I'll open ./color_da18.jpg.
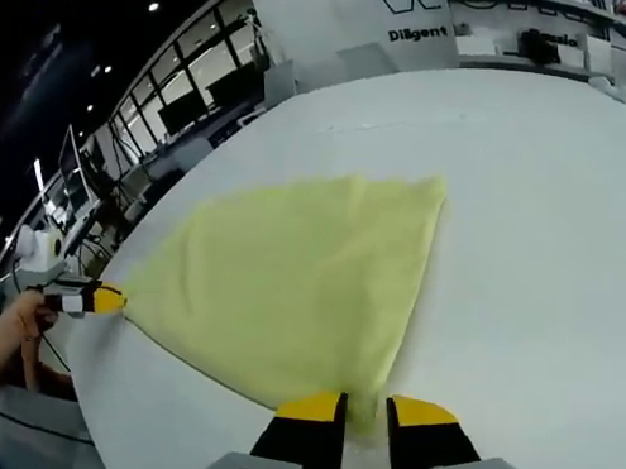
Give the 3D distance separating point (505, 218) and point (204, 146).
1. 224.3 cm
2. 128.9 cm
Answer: 1
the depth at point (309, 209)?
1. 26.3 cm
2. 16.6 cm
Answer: 1
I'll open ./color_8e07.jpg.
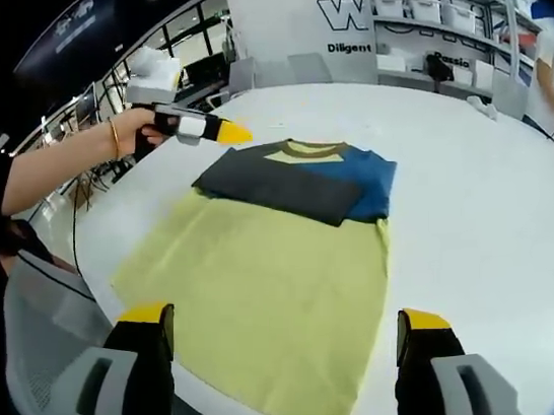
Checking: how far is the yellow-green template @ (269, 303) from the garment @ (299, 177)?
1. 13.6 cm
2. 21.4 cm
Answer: 2
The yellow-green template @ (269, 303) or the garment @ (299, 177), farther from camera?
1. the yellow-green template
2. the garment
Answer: 2
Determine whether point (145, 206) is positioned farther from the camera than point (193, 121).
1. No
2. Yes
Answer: 2
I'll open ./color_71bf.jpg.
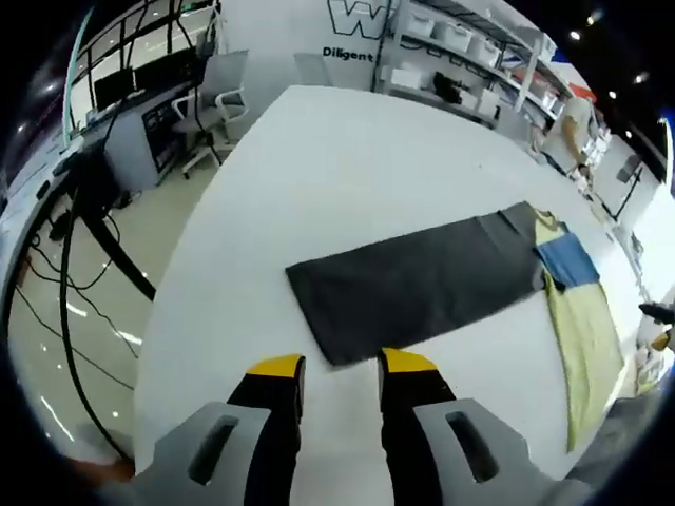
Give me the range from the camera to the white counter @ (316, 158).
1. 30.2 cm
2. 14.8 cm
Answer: 1
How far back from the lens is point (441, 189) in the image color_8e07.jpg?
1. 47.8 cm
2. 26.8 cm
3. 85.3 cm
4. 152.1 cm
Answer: 2
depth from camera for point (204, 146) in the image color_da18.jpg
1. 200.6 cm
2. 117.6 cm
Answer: 1
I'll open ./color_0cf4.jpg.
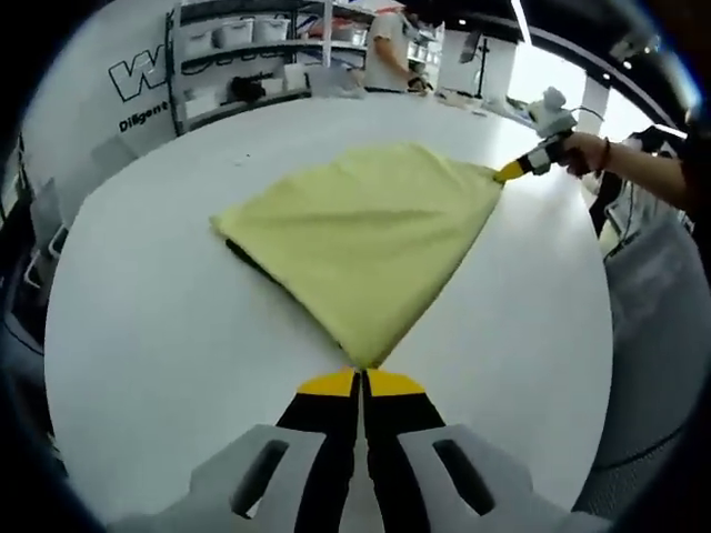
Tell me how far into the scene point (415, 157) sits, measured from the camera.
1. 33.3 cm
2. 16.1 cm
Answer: 1
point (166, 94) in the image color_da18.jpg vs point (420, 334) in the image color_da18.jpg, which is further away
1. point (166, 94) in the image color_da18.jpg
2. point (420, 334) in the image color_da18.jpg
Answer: 1
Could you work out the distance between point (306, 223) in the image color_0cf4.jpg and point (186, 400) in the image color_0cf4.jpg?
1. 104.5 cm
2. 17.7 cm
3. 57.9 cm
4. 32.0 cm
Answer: 2
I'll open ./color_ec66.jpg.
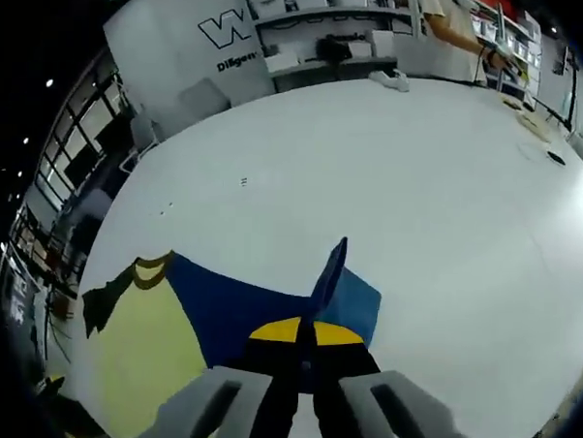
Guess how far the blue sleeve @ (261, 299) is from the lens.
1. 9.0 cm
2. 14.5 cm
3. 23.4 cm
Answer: 3
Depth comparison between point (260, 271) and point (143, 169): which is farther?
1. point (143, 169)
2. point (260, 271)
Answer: 1
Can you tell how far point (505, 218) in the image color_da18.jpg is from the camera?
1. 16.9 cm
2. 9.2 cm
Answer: 1
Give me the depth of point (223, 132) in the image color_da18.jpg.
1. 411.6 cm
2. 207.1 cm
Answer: 2
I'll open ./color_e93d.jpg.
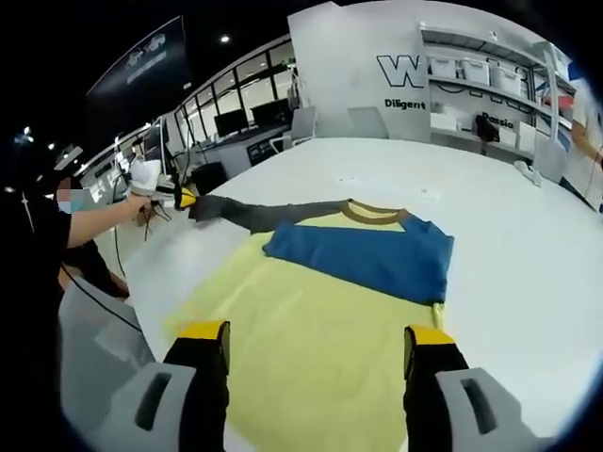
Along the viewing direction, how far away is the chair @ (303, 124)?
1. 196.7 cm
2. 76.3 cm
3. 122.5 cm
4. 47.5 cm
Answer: 1
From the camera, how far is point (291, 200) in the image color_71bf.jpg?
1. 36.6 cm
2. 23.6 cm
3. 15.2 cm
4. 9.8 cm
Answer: 2
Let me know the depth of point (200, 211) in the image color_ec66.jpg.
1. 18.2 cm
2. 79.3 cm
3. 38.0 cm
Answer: 3
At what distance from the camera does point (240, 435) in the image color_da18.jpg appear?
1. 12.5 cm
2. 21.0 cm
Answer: 1
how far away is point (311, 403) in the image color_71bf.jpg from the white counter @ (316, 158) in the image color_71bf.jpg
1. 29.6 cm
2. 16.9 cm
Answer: 1
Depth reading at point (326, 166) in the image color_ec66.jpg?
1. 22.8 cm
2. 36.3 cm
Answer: 2
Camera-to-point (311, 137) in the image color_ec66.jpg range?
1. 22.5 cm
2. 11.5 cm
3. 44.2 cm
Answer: 3
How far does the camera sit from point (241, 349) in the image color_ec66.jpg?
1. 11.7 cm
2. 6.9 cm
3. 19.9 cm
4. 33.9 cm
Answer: 3
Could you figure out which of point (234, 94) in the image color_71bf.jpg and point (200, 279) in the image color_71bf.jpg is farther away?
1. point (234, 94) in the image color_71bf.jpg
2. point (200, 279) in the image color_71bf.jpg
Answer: 1
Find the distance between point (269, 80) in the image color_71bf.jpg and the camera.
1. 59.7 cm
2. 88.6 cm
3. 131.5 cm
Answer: 3
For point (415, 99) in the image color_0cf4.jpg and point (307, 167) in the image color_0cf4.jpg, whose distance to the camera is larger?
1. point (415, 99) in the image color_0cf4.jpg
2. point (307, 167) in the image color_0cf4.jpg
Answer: 1
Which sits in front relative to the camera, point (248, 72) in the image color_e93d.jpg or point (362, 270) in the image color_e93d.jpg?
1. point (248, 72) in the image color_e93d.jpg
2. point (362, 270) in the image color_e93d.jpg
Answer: 2
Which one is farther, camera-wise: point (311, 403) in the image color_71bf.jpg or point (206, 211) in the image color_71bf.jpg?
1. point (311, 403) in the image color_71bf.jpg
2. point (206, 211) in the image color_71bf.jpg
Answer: 2
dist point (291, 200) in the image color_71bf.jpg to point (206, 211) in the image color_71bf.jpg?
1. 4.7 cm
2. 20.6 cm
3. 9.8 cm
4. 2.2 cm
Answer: 3
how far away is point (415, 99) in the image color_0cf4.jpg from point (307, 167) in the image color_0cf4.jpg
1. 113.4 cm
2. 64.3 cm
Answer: 1
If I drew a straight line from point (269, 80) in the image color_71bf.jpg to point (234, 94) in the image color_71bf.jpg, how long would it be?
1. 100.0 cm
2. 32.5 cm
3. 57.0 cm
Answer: 2
